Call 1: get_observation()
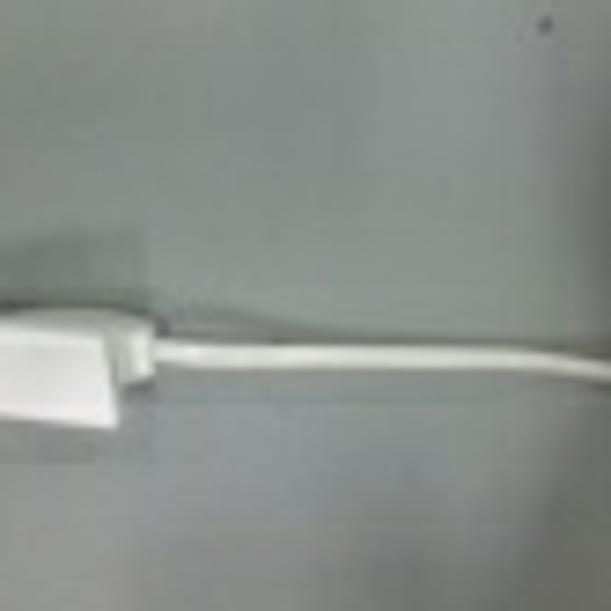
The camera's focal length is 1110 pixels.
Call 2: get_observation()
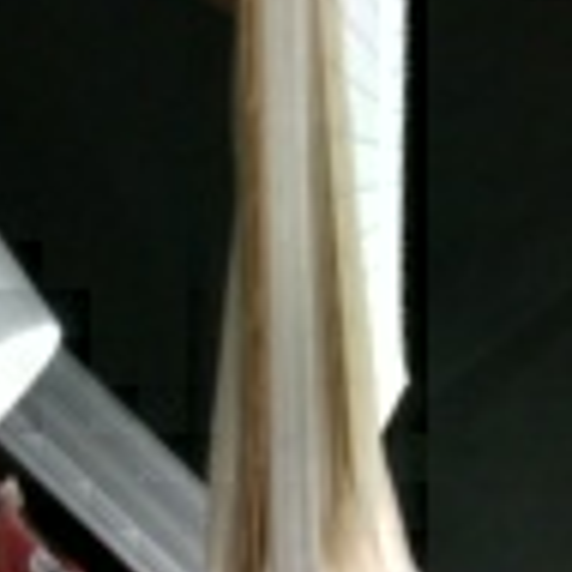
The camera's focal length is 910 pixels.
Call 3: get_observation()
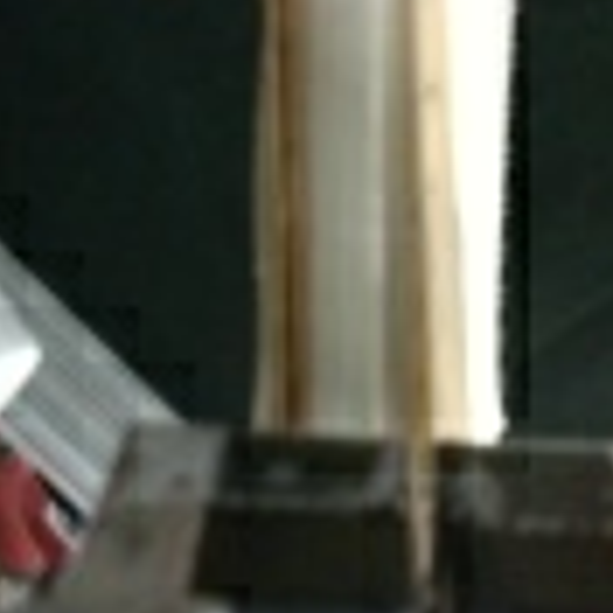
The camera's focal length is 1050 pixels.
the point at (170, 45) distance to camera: 56.5 cm
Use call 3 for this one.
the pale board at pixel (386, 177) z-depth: 6.4 cm
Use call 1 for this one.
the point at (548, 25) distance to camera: 31.3 cm
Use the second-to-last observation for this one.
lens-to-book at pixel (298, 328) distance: 10.4 cm
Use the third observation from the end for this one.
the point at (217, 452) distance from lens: 36.3 cm
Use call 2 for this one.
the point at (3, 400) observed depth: 25.6 cm
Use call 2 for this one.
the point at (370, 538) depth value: 10.8 cm
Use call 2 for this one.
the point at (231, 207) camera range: 60.3 cm
